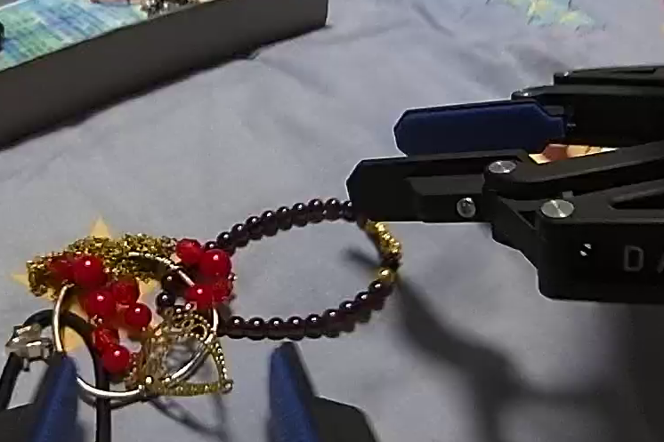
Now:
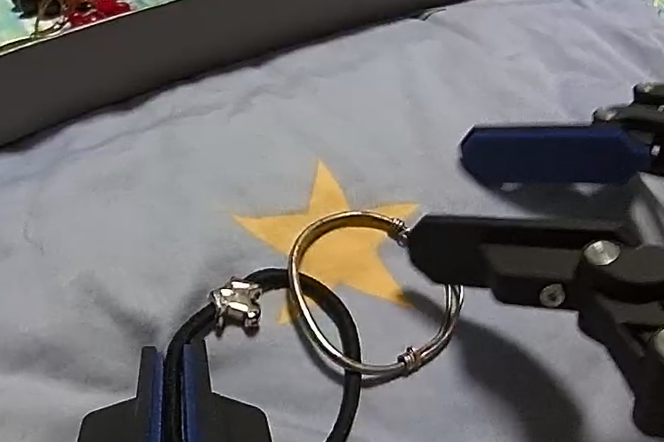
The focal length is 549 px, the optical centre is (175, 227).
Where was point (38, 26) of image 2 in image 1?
out of view
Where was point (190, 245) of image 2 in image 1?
out of view
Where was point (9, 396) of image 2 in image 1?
out of view
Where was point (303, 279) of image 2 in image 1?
[60, 328]
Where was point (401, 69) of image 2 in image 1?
[207, 117]
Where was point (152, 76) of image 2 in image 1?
out of view
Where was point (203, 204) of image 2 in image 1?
out of view
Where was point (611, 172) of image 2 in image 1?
moved
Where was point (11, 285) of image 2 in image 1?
out of view
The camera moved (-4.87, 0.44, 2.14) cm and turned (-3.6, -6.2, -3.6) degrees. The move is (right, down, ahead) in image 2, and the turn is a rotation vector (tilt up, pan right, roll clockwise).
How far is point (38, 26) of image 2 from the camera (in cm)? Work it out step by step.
Same point in image 1: out of view, so can't triangulate
Depth ≈ 26.7 cm
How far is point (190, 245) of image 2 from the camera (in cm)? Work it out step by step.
Same point in image 1: out of view, so can't triangulate
Depth ≈ 14.2 cm
